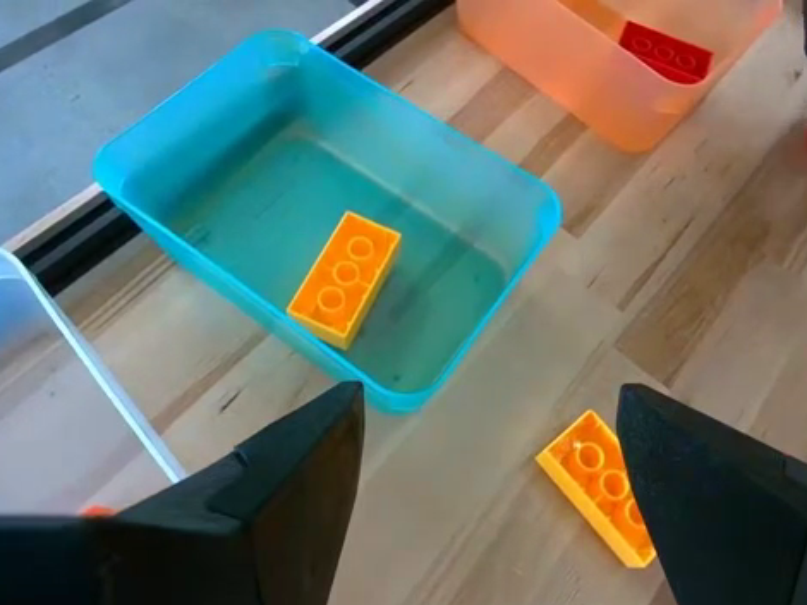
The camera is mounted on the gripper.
Q: If a flash went off at the camera, which object would its light reach last, the red block at [677, 59] or the yellow-orange block at [581, 463]?
A: the red block
Q: Viewing this photo on a small screen that starts at the top and scrolls down, which of the yellow-orange block at [581, 463] or the red block at [677, 59] comes into view last?
A: the yellow-orange block
Q: If a vertical line through the gripper splits the frame and I delete the piece lacking the yellow-orange block at [581, 463], is it the right or left piece that gets deleted?
A: left
Q: From the camera's view, is it false that the yellow-orange block at [581, 463] is to the left of the gripper?
A: yes
